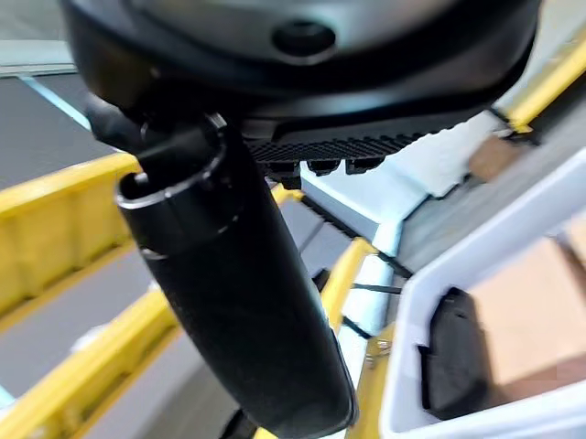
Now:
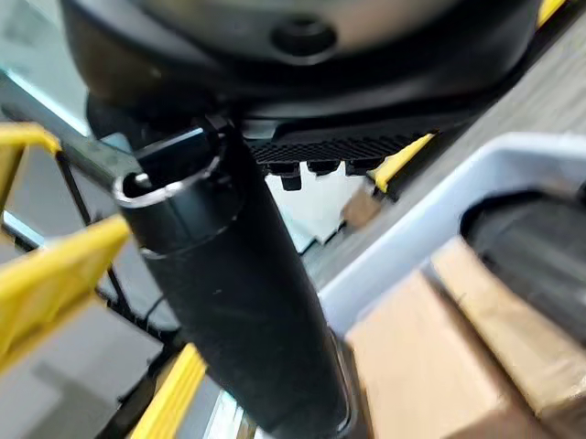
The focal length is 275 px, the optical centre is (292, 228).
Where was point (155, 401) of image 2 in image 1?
hidden
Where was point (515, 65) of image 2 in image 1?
on the gripper
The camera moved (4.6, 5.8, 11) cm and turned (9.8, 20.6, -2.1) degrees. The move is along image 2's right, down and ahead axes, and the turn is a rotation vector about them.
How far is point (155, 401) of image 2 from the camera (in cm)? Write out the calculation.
Same point in image 1: hidden, so can't triangulate
Depth by eye ≈ 56.8 cm
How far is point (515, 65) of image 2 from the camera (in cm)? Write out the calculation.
Same point in image 1: it moves with the camera, so can't triangulate
Depth by eye ≈ 5.4 cm
